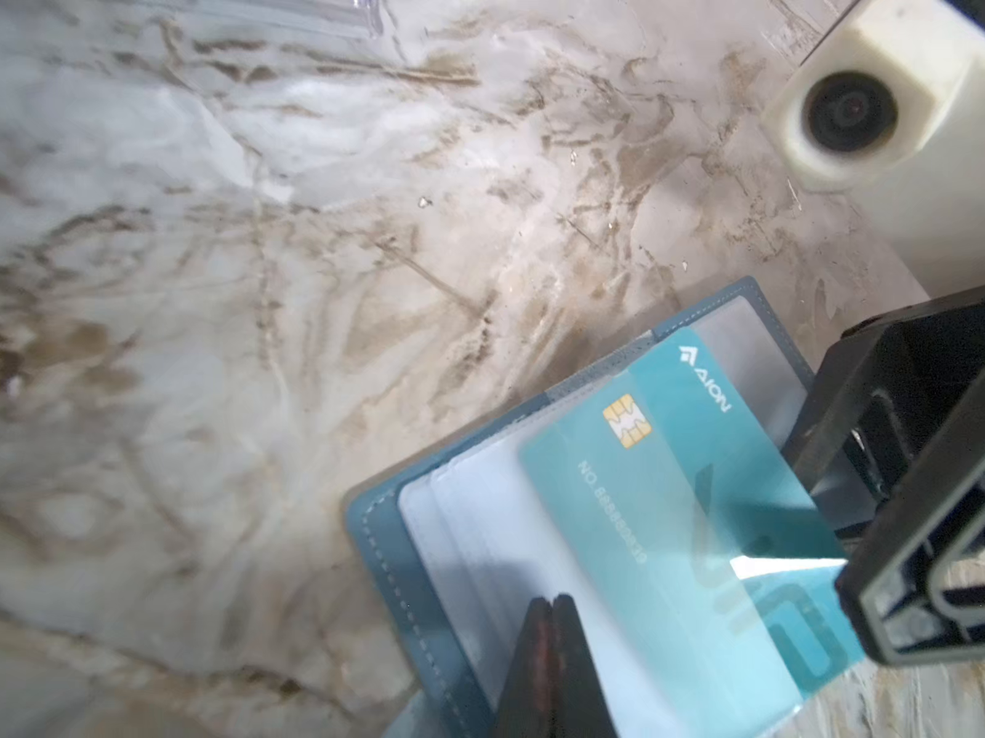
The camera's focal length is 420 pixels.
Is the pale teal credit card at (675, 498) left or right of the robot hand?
Confirmed: right.
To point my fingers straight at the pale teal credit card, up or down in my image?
Shift up, then it points at the pale teal credit card.
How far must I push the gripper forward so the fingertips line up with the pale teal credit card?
I'd say 1.3 cm.
